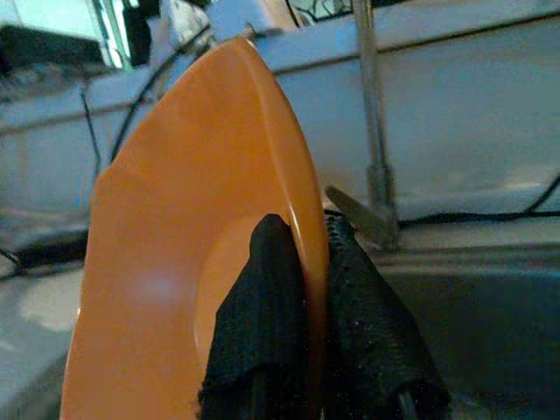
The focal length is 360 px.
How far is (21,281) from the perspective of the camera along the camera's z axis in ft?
1.470

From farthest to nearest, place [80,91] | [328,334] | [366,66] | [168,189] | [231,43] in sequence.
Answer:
[80,91] > [366,66] > [168,189] > [231,43] > [328,334]

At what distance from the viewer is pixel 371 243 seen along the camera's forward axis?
0.363 metres

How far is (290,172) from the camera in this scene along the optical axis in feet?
0.269

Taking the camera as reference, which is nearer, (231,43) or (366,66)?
(231,43)

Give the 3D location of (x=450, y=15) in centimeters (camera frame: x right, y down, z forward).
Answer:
(15.2, -17.2, 30.6)

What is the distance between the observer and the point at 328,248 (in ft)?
0.246

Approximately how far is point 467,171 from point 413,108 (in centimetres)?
8.8

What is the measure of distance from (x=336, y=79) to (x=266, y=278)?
328mm

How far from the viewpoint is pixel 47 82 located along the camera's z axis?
43.0cm

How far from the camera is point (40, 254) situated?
1.594ft

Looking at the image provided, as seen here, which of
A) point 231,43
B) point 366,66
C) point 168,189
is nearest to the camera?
point 231,43

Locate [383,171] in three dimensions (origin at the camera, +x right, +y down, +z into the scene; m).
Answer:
(0.105, -0.038, 0.350)

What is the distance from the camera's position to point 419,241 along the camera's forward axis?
37.0 cm

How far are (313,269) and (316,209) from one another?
14mm

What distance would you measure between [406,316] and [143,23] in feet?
1.699

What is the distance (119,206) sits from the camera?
21.9cm

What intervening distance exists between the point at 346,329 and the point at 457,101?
349mm

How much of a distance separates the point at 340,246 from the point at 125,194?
179mm

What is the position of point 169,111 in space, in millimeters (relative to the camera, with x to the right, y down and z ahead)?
(-54, -48, 171)

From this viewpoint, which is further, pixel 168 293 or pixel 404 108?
pixel 404 108

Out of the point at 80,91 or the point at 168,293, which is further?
the point at 80,91

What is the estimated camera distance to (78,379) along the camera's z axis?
0.647ft
